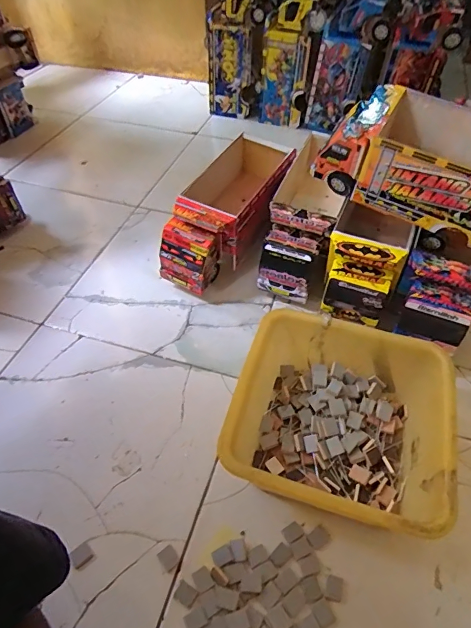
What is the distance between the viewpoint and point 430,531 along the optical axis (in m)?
0.43

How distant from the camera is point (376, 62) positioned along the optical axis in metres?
1.10

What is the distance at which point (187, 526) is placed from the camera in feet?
1.79

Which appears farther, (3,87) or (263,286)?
(3,87)

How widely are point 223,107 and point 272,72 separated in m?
0.19

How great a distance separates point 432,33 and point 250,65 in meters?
0.47

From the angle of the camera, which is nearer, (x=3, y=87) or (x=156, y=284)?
(x=156, y=284)

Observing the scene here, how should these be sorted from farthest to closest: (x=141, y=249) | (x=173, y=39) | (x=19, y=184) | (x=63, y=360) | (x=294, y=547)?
(x=173, y=39)
(x=19, y=184)
(x=141, y=249)
(x=63, y=360)
(x=294, y=547)

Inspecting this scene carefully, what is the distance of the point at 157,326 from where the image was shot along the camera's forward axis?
0.77 metres

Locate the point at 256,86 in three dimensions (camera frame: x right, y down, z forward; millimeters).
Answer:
(62, -665, 1215)

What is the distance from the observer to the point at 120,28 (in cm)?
146.7

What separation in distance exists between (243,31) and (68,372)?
3.287ft

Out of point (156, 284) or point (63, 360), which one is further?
point (156, 284)

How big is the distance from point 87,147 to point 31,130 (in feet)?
0.66

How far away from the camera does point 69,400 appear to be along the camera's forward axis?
2.195ft

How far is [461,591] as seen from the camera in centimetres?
49.9

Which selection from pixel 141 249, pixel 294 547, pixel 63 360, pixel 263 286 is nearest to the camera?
pixel 294 547

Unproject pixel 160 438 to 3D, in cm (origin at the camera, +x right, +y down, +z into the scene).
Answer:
(-11.2, 18.8, 62.7)

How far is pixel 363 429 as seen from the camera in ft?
2.00

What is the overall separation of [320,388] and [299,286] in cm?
21.1

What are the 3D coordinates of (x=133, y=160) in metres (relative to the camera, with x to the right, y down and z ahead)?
(-0.279, -0.419, 1.141)

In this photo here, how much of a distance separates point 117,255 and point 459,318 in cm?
66.8

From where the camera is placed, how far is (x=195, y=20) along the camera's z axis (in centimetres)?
144.1
